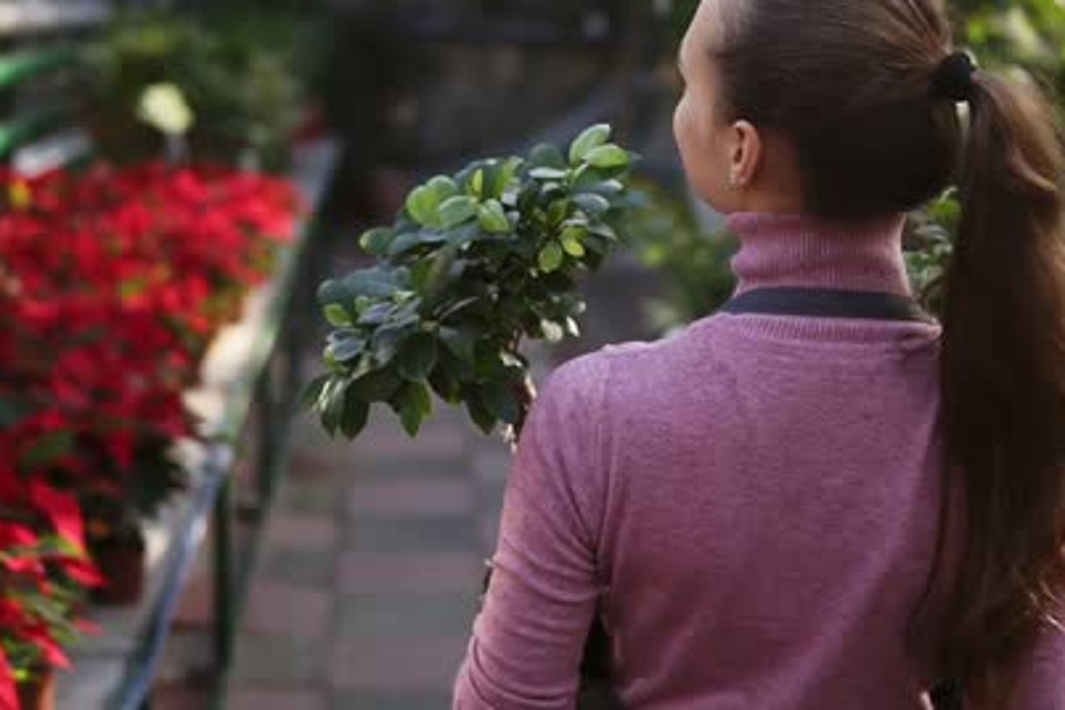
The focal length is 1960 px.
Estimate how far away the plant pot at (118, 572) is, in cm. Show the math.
Edges: (119, 531), (119, 605)
Real size ≈ 10.7 cm
Apparent size = 605 − 531 = 74 px
Depth = focal length × real size / apparent size = 1960 × 10.7 / 74 = 283.4 cm
